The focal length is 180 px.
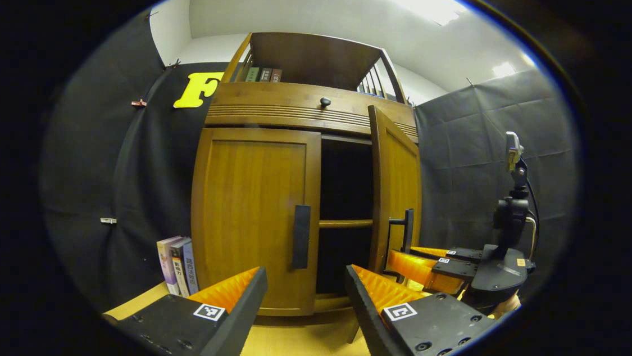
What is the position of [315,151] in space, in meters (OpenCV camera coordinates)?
(-0.001, -0.067, 0.397)

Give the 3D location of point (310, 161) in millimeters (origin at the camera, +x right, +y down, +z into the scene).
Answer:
(-11, -41, 392)

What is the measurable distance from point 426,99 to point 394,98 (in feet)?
3.52

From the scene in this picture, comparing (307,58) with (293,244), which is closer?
(293,244)

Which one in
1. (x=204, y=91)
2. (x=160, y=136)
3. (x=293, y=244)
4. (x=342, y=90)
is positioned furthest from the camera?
(x=204, y=91)

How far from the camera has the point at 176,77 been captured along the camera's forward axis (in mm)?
704

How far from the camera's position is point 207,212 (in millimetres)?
324

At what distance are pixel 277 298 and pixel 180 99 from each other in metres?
1.14

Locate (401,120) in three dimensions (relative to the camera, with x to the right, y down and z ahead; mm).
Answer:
(252, -191, 457)

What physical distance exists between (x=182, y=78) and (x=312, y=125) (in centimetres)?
104.7

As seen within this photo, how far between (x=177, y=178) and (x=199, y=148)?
20.23 inches

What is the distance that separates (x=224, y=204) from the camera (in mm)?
338

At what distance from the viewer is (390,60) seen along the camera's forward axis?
0.56m

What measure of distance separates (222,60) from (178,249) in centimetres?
126.9

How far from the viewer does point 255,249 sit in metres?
0.34

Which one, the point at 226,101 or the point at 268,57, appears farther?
the point at 268,57

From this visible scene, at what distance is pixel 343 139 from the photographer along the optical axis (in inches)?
16.80

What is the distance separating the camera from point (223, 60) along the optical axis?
849mm

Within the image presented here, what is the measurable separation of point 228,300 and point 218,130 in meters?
0.39

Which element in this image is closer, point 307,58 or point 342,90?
point 342,90

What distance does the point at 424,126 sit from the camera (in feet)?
4.07

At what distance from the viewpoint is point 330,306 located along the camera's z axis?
41.9 cm

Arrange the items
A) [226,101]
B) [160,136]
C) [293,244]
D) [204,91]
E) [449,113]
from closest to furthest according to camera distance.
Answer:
[293,244] < [226,101] < [160,136] < [204,91] < [449,113]
